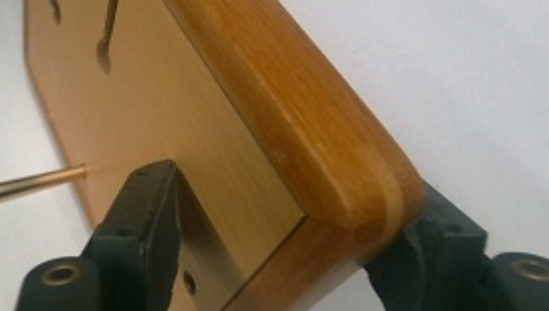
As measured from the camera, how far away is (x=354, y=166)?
62mm

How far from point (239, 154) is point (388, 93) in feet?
0.478

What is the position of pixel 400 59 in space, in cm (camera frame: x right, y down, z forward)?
(5.8, -4.4, 21.0)

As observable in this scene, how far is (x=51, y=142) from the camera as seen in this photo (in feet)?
0.653

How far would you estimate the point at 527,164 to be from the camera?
0.187 m

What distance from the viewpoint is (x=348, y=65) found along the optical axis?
21.0cm

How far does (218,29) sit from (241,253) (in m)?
0.038

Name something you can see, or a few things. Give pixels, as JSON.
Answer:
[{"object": "brass pin", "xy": [25, 184]}]

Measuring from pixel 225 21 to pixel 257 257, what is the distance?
0.039 metres

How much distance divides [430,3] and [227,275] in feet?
0.625

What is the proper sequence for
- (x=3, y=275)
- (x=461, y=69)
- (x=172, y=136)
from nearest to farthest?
(x=172, y=136) < (x=3, y=275) < (x=461, y=69)

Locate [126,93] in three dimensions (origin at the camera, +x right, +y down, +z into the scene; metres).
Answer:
(-0.036, -0.015, 0.104)

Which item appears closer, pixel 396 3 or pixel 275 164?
pixel 275 164

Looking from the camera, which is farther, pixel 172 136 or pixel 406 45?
pixel 406 45

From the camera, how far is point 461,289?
0.072 m

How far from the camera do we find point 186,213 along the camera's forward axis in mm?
89

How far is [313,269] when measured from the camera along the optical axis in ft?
0.219

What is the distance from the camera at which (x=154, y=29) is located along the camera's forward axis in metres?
0.084
